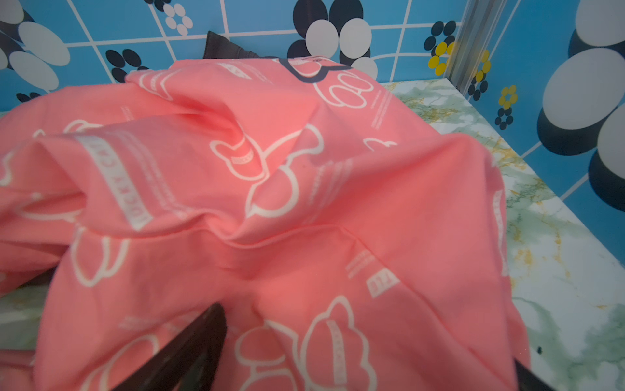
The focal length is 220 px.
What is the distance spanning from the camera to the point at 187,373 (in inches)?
2.49

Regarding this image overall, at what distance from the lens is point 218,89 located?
110mm

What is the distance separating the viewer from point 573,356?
14.3cm

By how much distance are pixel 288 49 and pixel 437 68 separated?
279mm

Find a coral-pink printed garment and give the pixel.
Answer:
[270, 202]

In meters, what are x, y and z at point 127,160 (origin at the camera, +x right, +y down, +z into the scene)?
(-0.071, -0.010, 0.077)

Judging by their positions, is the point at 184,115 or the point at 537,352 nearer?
the point at 184,115

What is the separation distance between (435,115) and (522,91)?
0.127 m

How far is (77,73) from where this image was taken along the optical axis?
0.363 meters

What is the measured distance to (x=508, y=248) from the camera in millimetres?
190

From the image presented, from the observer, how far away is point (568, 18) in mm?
251

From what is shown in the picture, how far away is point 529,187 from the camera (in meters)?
0.233

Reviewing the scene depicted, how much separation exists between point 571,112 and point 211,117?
380mm

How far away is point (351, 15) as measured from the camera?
347mm

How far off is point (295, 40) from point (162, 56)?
0.219m

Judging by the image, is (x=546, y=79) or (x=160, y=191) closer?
(x=160, y=191)

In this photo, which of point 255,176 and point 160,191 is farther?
point 255,176

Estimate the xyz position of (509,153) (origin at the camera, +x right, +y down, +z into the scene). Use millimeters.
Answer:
(220, -42, 265)
